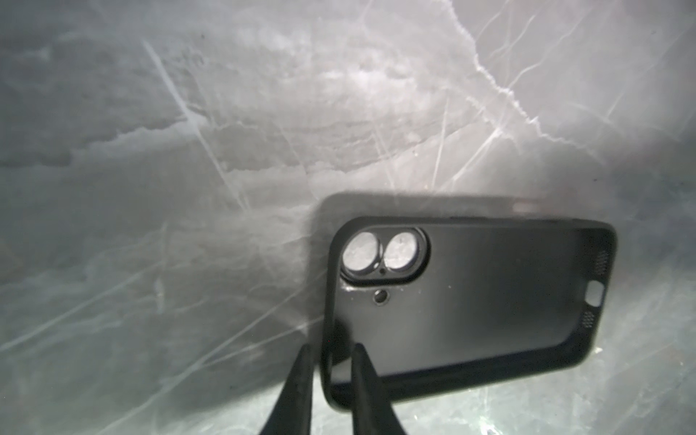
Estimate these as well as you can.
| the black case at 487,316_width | 0.078 metres |
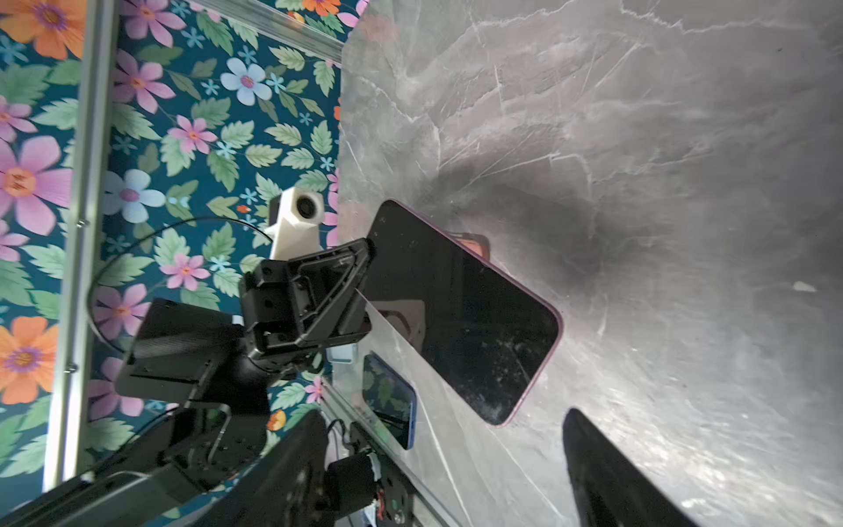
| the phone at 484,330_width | 0.070 metres |
